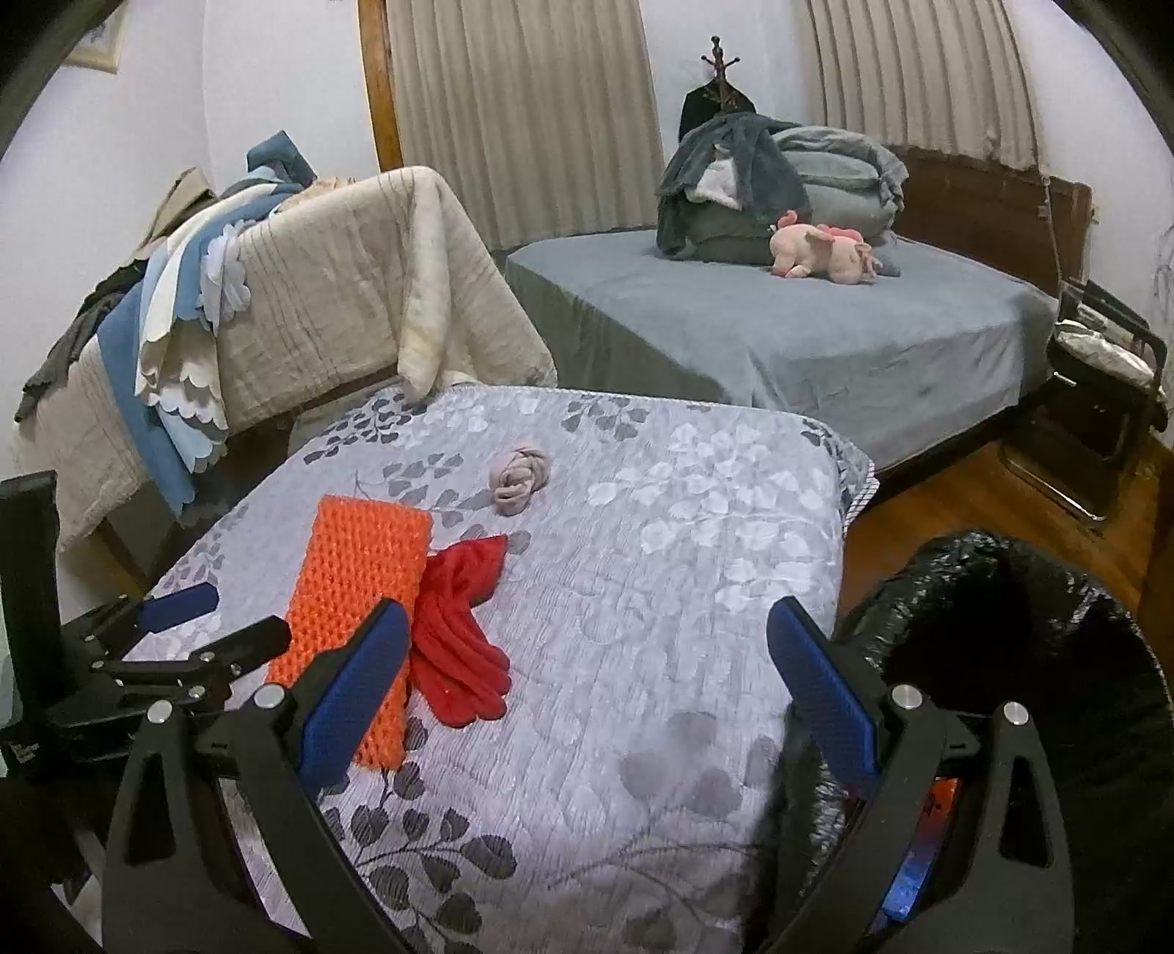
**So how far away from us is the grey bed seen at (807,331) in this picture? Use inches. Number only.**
26.5

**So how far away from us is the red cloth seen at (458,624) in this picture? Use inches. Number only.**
9.0

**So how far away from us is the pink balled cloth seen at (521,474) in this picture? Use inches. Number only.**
13.2

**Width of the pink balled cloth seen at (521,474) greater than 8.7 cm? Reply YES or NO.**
NO

